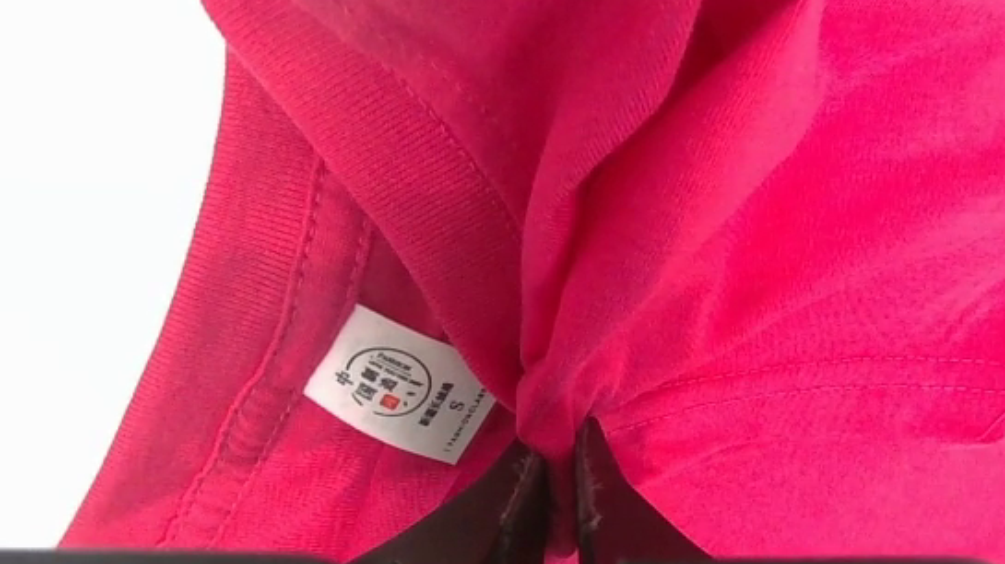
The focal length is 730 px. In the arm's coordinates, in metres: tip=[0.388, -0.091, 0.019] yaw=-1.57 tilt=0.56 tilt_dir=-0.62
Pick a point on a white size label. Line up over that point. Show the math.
White size label: pixel (391, 386)
Spot straight below the gripper: (560, 427)
Offset right in the image ≈ -0.032 m
Offset up in the image ≈ 0.013 m
Image right, in the arm's axes = (cos(yaw), sin(yaw)) = (cos(-1.57), sin(-1.57)) = (0.001, -1.000)
Image up, in the arm's axes = (-sin(yaw), cos(yaw)) = (1.000, 0.001)
Move = offset right × image right + offset up × image up = -0.032 × (0.001, -1.000) + 0.013 × (1.000, 0.001) = (0.013, 0.032) m
New position = tip + move = (0.388, -0.091) + (0.013, 0.032) = (0.401, -0.059) m
Length of the move = √(0.013² + 0.032²) = 0.035 m
Lined up before moving (within 0.02 m)? 0.035 ≥ 0.02, so no
